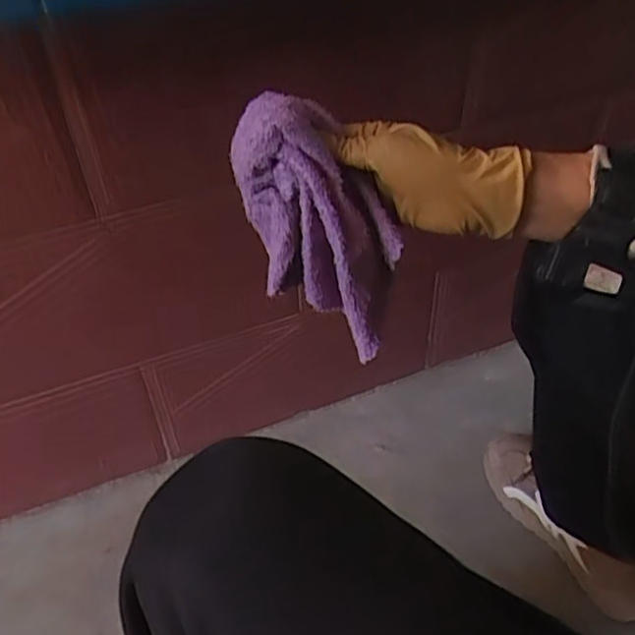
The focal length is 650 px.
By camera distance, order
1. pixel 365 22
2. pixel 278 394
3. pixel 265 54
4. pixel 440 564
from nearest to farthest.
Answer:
pixel 440 564 → pixel 265 54 → pixel 365 22 → pixel 278 394

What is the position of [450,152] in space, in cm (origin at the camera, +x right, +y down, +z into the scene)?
(8.5, -10.6, 41.4)

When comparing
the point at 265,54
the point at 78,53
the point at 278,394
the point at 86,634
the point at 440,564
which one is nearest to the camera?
the point at 440,564

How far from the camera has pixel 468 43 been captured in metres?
0.778

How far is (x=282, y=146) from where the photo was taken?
1.379 feet

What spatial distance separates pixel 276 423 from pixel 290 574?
1.903ft

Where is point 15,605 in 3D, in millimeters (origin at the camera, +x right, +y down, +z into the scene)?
(-346, 329, 738)

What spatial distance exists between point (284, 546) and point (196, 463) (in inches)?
2.54

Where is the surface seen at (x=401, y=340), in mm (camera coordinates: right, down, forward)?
(120, 33, 923)

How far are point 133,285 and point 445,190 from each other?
41.7cm

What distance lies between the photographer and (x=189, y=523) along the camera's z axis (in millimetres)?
334

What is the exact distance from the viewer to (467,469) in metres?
0.859

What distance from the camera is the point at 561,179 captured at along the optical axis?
418 mm

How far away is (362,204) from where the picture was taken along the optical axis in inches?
17.41

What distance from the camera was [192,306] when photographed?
0.795 m

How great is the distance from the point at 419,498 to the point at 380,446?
101mm

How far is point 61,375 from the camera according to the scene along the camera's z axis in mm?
756

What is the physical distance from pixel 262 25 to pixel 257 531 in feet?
1.245

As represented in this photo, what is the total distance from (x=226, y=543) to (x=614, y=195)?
313 mm

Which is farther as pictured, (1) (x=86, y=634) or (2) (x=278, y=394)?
(2) (x=278, y=394)

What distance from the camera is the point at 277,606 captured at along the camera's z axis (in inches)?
13.05

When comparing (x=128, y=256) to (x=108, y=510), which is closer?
(x=128, y=256)

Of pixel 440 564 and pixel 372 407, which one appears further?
pixel 372 407
